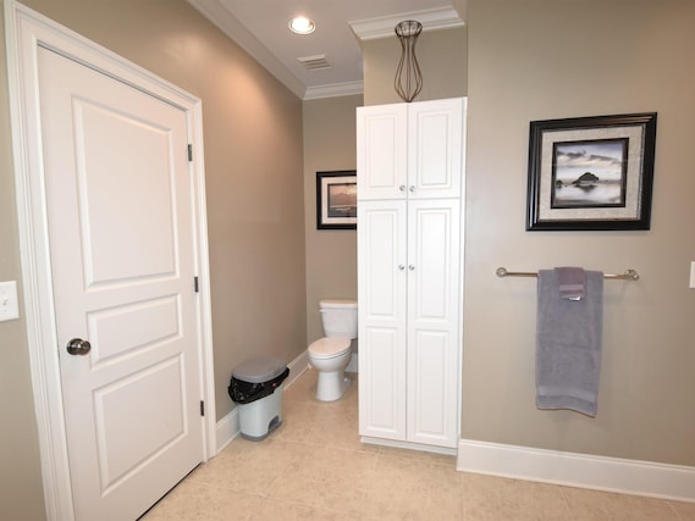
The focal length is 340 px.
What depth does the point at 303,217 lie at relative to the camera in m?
3.41

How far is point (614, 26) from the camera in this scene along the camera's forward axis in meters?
1.62

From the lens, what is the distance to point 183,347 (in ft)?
6.36

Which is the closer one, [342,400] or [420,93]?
[420,93]

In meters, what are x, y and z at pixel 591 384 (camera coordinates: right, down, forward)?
(1.24, 0.63, 1.69)

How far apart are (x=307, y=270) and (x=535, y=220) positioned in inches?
87.9

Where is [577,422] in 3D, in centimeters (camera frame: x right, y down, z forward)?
(124, 88, 181)

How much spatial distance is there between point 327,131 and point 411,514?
304cm

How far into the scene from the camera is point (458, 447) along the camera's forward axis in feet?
6.48

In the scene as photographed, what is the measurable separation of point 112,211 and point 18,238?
370 mm

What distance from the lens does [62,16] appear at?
4.30 feet

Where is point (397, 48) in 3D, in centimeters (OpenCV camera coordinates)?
(34, -142, 226)

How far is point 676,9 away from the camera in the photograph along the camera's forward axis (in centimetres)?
156

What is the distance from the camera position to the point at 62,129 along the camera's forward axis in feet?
4.37

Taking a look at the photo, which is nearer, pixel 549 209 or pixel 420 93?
pixel 549 209

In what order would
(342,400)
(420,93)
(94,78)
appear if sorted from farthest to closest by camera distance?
(342,400) → (420,93) → (94,78)

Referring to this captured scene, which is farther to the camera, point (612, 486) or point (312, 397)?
point (312, 397)

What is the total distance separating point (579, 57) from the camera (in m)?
1.67

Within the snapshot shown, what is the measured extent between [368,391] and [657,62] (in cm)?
231

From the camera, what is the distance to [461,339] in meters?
1.96

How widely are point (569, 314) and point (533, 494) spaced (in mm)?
973

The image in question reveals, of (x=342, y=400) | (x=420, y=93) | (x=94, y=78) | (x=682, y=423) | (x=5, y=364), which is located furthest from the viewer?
(x=342, y=400)

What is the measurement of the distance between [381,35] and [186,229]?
1.78 m
